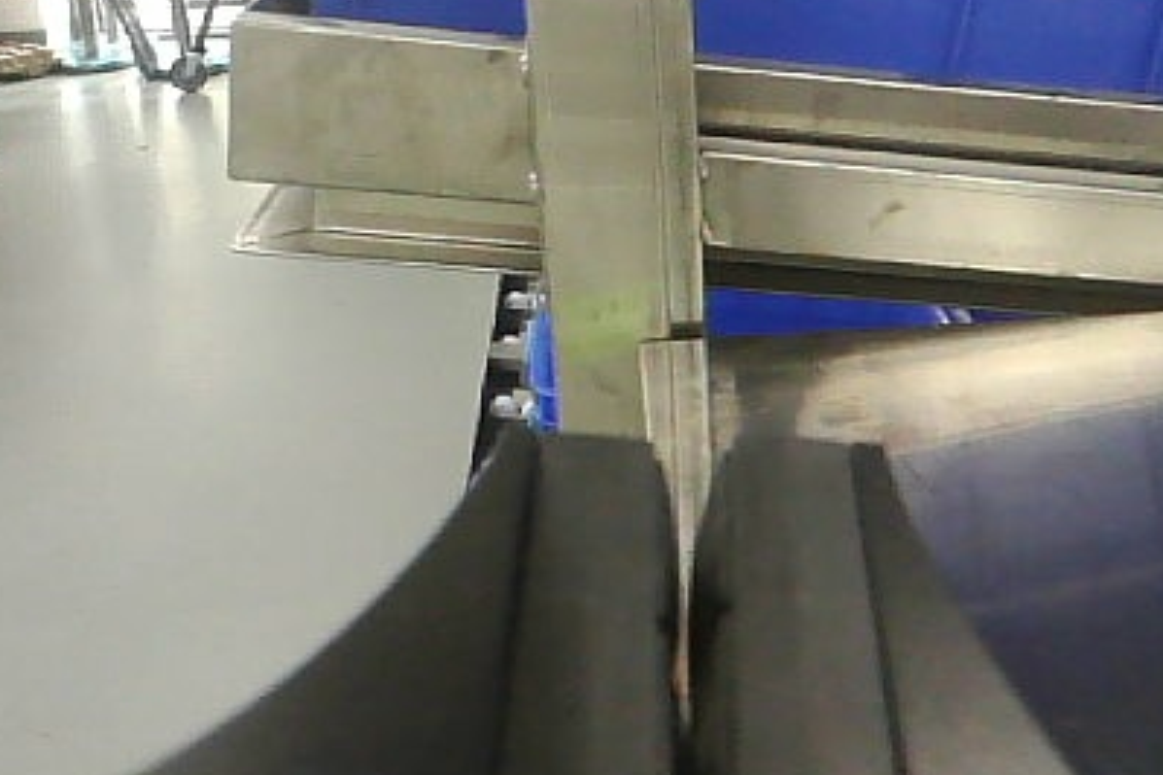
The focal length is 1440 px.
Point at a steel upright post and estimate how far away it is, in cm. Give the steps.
Pixel: (604, 21)
Edge pixels: (530, 54), (693, 46)
Apparent size = √((693 - 530)² + (54 - 46)²) = 163 px
Real size ≈ 6.1 cm
Distance from the camera = focal length · real size / apparent size = 1440 · 6.1 / 163 = 53.9 cm
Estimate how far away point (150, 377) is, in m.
2.216
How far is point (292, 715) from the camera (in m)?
0.077
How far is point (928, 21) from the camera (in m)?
0.680
